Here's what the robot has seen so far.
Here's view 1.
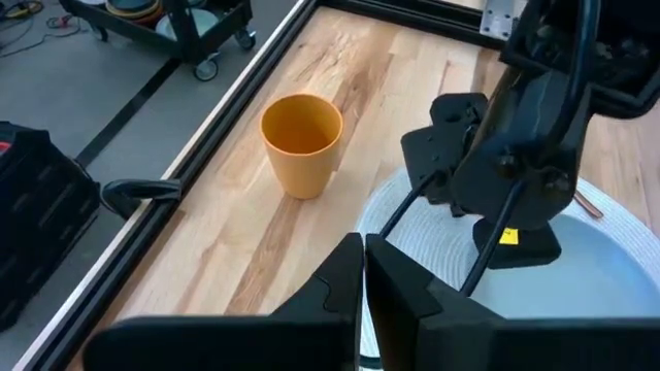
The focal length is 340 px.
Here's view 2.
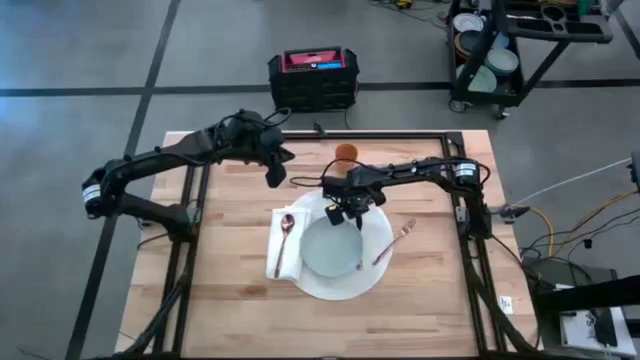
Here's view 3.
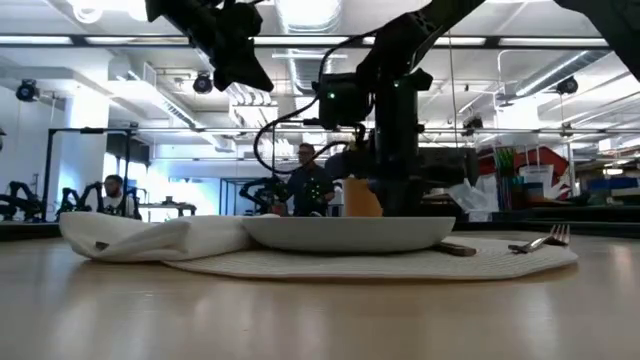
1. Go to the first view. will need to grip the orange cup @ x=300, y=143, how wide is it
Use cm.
6.7
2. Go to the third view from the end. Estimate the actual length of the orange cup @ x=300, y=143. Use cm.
11.6
